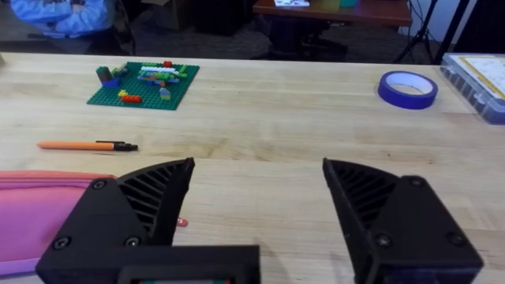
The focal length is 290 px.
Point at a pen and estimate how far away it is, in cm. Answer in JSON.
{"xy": [87, 145], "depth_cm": 41.5}
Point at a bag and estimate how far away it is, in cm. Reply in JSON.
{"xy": [39, 209], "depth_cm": 24.3}
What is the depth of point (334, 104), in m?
0.509
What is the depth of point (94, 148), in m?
0.415
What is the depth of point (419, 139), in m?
0.439
